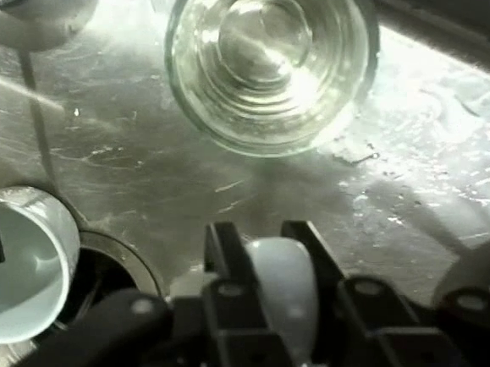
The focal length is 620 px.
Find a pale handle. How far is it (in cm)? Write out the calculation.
Position in the image: (285, 284)
Opposite edges: (274, 237), (309, 361)
Apparent size = √((309 − 274)² + (361 − 237)²) = 129 px
Actual size ≈ 3.0 cm
Distance from the camera = focal length × actual size ÷ apparent size = 620 × 3.0 ÷ 129 = 14.4 cm
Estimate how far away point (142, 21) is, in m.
0.375
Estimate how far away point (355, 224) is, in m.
0.393
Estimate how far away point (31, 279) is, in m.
0.410
